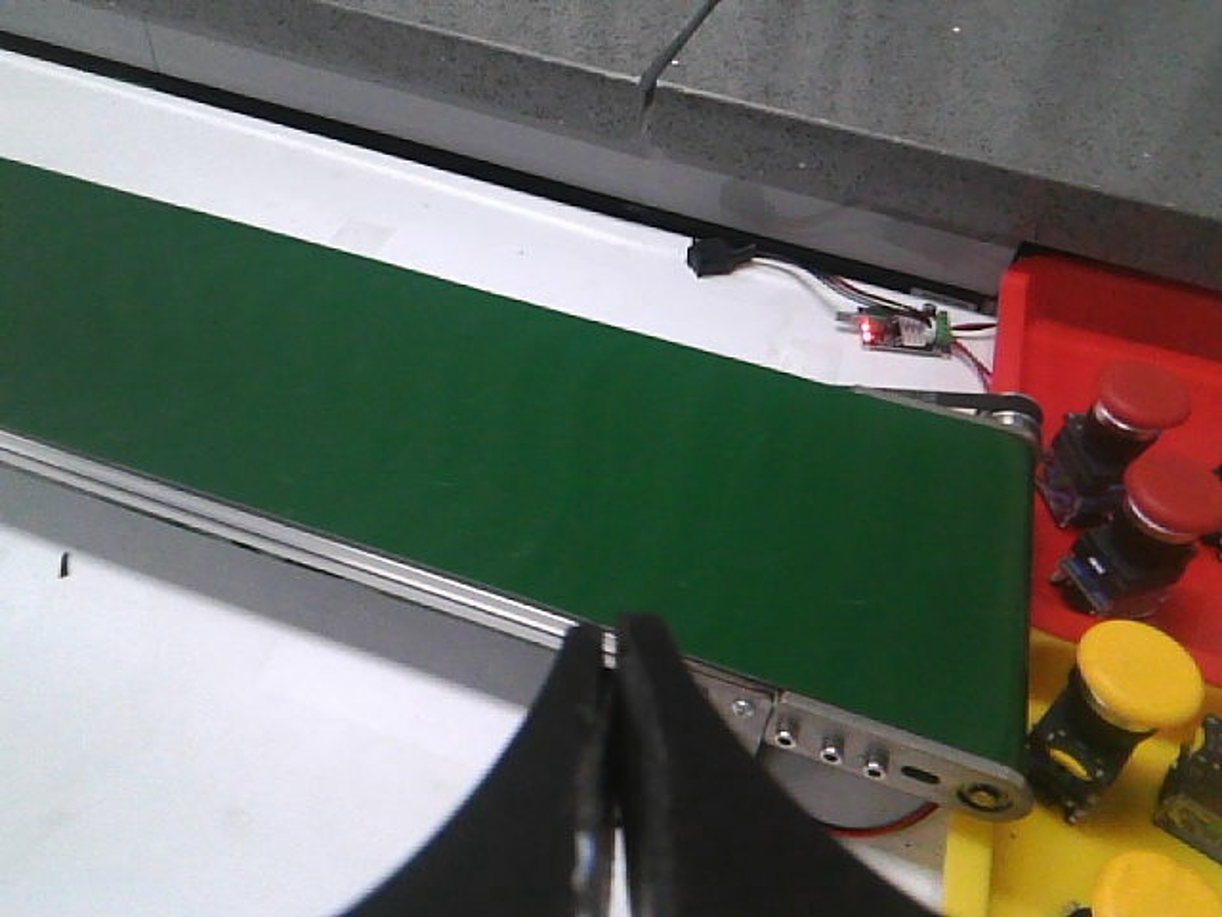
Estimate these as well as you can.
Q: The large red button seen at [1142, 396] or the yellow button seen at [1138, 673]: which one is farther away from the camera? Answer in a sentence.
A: Of the pair the large red button seen at [1142, 396] and the yellow button seen at [1138, 673], the one farther out is the large red button.
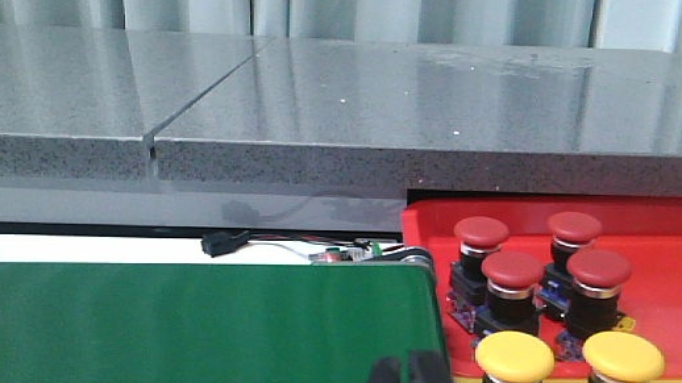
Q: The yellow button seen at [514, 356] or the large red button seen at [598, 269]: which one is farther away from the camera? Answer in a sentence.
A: Of the pair the yellow button seen at [514, 356] and the large red button seen at [598, 269], the one farther out is the large red button.
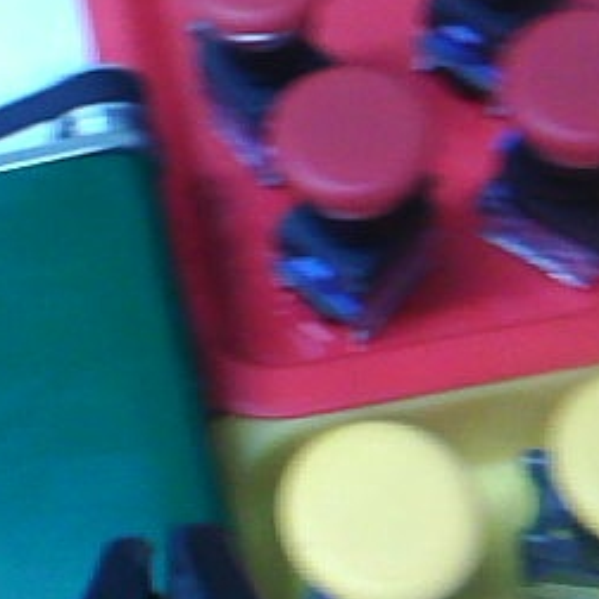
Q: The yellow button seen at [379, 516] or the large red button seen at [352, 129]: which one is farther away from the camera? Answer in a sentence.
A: Of the pair the yellow button seen at [379, 516] and the large red button seen at [352, 129], the one farther out is the large red button.
